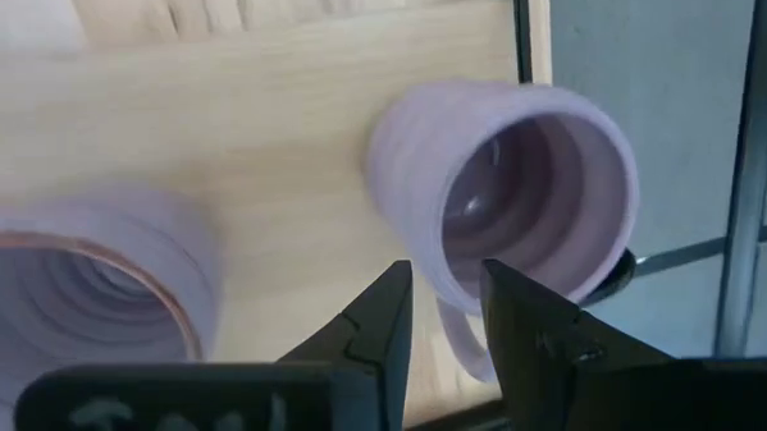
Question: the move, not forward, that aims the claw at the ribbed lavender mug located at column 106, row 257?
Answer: Left by 9.2 cm; up by 0.2 cm

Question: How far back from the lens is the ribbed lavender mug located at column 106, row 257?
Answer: ~11.2 cm

